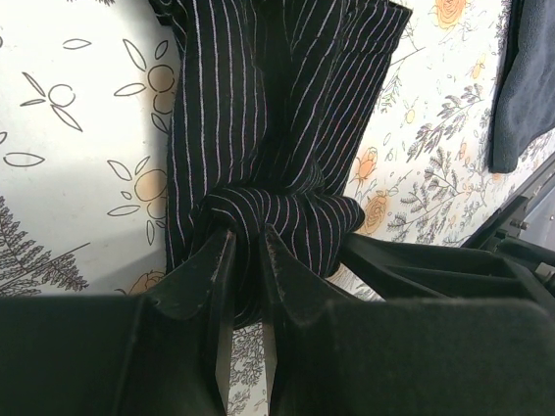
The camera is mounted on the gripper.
Considering the fabric at [530, 107] and the garment at [287, 43], which is farther from the gripper's fingertip position?

the fabric

Gripper fingertips to the fern-print table cover at [60, 77], straight line: more than 0.17 metres?

no

